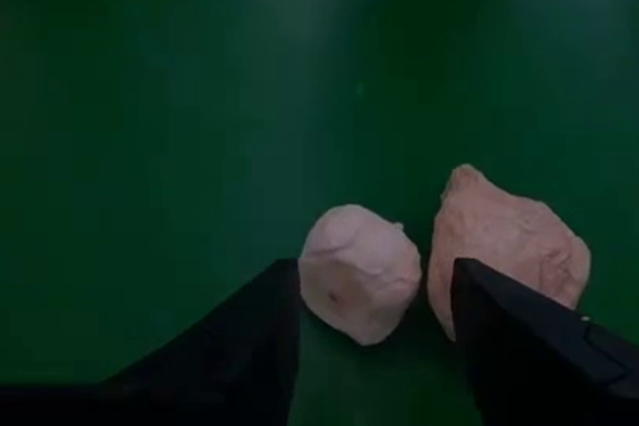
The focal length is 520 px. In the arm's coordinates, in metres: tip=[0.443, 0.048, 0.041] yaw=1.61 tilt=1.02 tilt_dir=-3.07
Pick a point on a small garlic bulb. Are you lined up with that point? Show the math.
Small garlic bulb: at (359, 272)
Going straight down, the gripper lands at: (380, 342)
Gap right in the picture: about -0.005 m
Gap up in the picture: about 0.012 m
Picture right, in the arm's axes = (cos(yaw), sin(yaw)) = (cos(1.61), sin(1.61)) = (-0.039, 0.999)
Picture up, in the arm's axes = (-sin(yaw), cos(yaw)) = (-0.999, -0.039)
Move = gap right * picture right + gap up * picture up = -0.005 * (-0.039, 0.999) + 0.012 * (-0.999, -0.039) = (-0.012, -0.005) m
Goal = tip + move = (0.443, 0.048) + (-0.012, -0.005) = (0.431, 0.043) m
Length of the move = sqrt((-0.012)^2 + (-0.005)^2) = 0.013 m
Lined up (within 0.02 m)? 0.013 < 0.02, so yes
